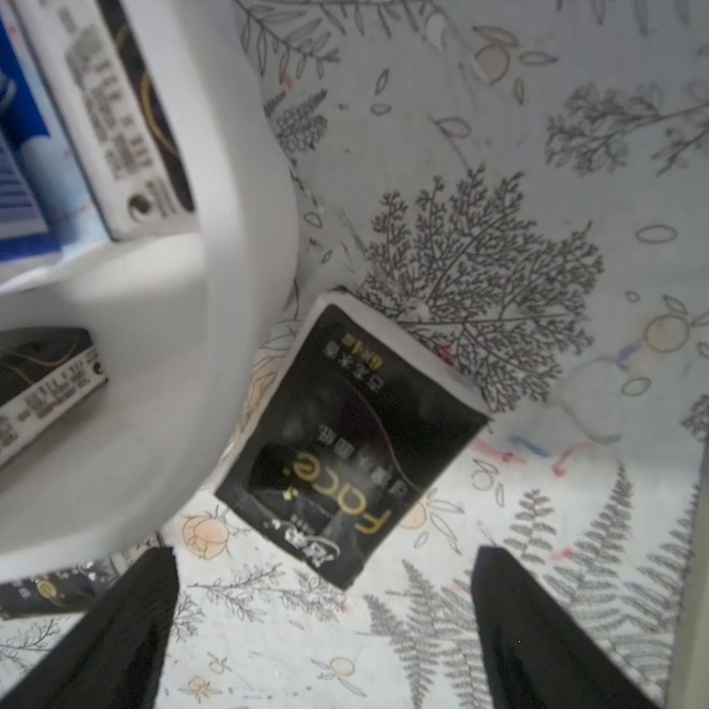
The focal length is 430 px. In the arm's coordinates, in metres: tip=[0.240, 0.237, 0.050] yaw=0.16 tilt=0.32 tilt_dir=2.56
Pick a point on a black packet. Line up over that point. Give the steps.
Black packet: at (358, 431)
Going straight down, the gripper lands at: (339, 528)
Gap right in the image ~ 0.004 m
Gap up in the image ~ 0.026 m
Image right, in the arm's axes = (cos(yaw), sin(yaw)) = (cos(0.16), sin(0.16)) = (0.987, 0.159)
Image up, in the arm's axes = (-sin(yaw), cos(yaw)) = (-0.159, 0.987)
Move = gap right * image right + gap up * image up = 0.004 * (0.987, 0.159) + 0.026 * (-0.159, 0.987) = (0.000, 0.026) m
Goal = tip + move = (0.240, 0.237) + (0.000, 0.026) = (0.240, 0.263) m
Length of the move = sqrt(0.000**2 + 0.026**2) = 0.026 m
Lined up to begin with (within 0.02 m)? 0.026 >= 0.02, so no
